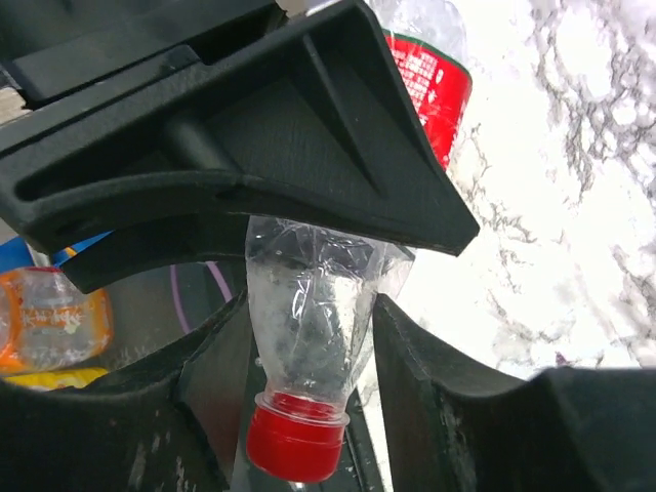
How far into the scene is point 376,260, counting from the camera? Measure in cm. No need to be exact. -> Somewhere near 13 centimetres.
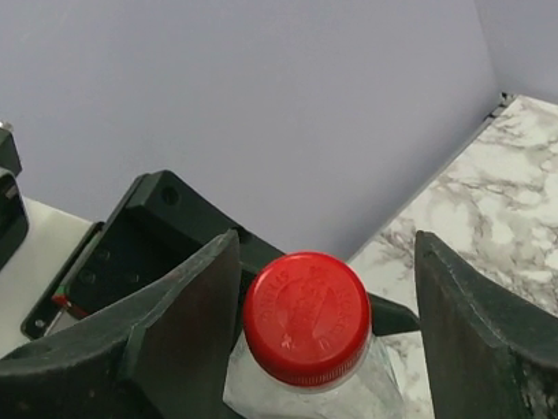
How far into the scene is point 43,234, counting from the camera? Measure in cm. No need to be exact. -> Somewhere near 21 centimetres.
